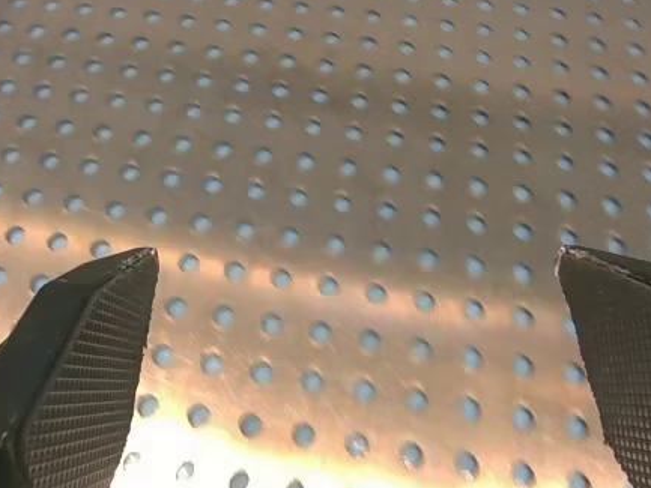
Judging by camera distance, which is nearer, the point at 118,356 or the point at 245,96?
the point at 118,356

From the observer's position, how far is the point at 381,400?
19.1cm

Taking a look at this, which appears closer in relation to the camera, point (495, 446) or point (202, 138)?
point (495, 446)

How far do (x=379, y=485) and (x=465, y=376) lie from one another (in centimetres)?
4.4

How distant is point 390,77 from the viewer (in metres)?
0.250

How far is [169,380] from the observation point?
0.189 metres

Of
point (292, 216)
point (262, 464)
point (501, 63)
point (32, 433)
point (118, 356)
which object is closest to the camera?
point (32, 433)

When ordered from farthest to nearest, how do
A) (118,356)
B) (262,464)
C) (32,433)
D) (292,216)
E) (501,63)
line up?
(501,63) → (292,216) → (262,464) → (118,356) → (32,433)

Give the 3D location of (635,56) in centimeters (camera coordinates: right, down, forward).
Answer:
(13.7, -8.3, 26.2)

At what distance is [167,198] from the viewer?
21.7 centimetres

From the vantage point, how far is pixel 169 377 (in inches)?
7.46

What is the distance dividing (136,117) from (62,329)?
0.595ft

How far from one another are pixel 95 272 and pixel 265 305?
4.68 inches

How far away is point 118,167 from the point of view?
0.222m

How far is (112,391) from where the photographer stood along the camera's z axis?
0.080 m

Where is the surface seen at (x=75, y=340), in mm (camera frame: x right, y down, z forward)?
(-29, 11, 68)

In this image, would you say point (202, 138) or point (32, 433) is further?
point (202, 138)

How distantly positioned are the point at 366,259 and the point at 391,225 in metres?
0.017

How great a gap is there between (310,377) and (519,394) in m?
0.066

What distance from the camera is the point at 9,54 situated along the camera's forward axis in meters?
0.245

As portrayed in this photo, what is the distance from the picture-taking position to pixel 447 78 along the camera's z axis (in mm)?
252

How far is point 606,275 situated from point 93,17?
24.6cm

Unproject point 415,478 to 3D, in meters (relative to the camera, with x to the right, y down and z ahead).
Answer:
(0.026, 0.069, 0.182)
